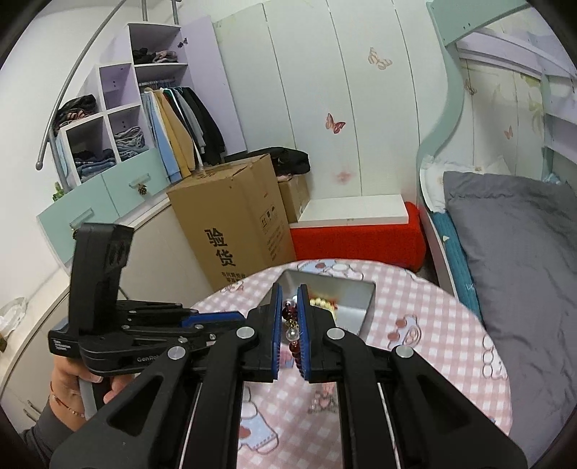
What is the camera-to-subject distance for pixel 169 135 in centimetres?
99.0

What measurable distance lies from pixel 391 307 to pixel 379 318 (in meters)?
0.03

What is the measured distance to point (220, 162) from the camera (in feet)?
4.52

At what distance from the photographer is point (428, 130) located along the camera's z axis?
39.86 inches

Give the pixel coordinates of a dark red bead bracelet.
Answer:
(290, 314)

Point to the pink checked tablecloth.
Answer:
(414,342)

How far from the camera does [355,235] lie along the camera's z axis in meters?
1.16

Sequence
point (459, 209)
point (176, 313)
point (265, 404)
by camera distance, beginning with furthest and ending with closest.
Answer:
point (459, 209) > point (265, 404) > point (176, 313)

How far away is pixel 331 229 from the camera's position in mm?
1202

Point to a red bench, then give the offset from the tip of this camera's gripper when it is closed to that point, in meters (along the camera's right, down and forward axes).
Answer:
[353,235], offset (0.354, -0.040, 1.032)

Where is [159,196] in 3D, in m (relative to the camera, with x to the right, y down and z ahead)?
(-0.676, -0.208, 1.036)

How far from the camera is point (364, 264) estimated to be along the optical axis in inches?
15.60

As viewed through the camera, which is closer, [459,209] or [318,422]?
[318,422]

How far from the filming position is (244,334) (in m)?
0.08

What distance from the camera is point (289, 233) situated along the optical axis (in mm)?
1234

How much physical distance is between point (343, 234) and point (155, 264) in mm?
973

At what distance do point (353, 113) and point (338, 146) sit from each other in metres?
0.23

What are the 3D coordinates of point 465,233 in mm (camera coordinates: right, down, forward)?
(715, -8, 692)

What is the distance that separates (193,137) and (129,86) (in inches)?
21.15
